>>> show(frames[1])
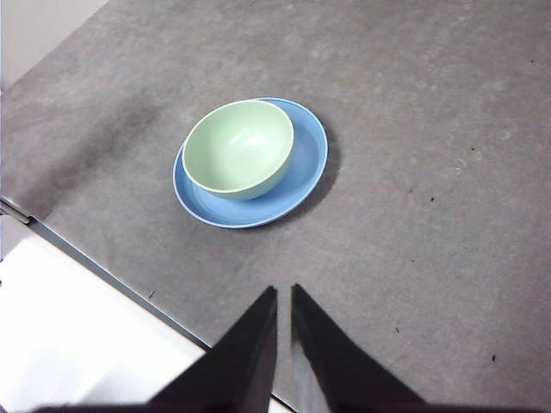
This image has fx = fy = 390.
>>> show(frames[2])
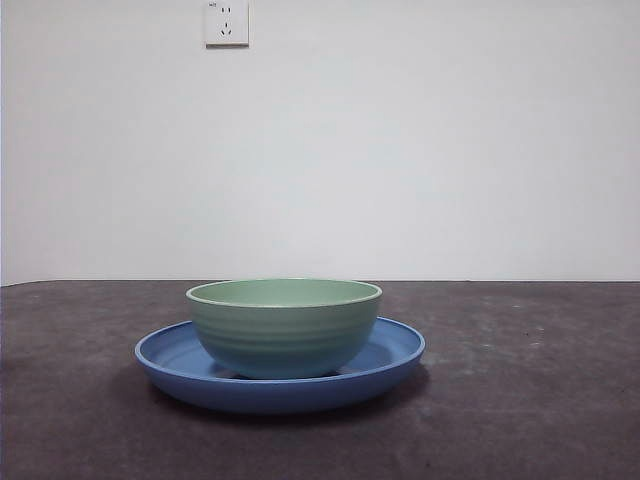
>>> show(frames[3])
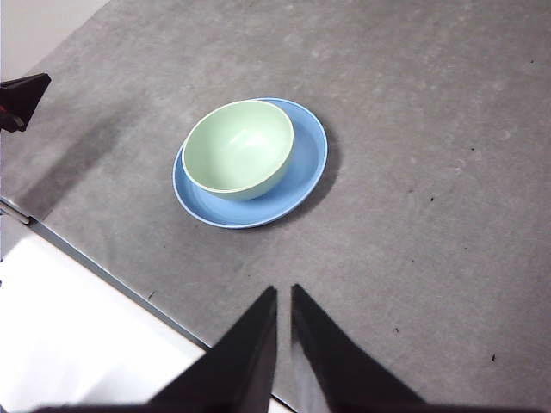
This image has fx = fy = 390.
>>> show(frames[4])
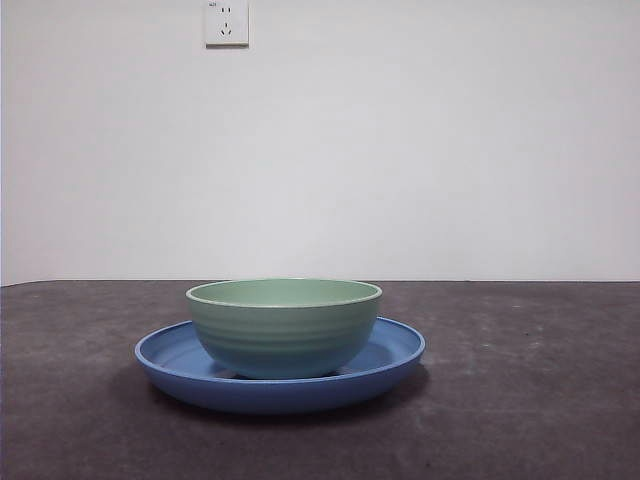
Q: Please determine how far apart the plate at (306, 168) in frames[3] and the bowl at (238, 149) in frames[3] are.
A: That's roughly 94 mm.
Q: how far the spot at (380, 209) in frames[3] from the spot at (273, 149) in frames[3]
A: About 152 mm, straight-line.
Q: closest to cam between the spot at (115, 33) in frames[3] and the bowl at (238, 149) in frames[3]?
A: Closer: the bowl at (238, 149) in frames[3]
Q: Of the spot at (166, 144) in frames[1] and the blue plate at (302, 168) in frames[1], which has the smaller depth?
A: The nearer one is the blue plate at (302, 168) in frames[1].
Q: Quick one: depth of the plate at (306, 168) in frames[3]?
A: 476 mm.
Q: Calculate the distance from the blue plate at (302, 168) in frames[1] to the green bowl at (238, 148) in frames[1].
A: Approximately 90 mm.
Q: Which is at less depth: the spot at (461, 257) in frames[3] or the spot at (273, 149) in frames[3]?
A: Should be the spot at (461, 257) in frames[3].
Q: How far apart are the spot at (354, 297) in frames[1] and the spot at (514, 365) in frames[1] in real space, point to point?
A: Roughly 144 mm.
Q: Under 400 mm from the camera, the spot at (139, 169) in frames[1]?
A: no
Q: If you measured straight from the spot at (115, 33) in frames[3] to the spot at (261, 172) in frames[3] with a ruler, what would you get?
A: Approximately 480 mm.
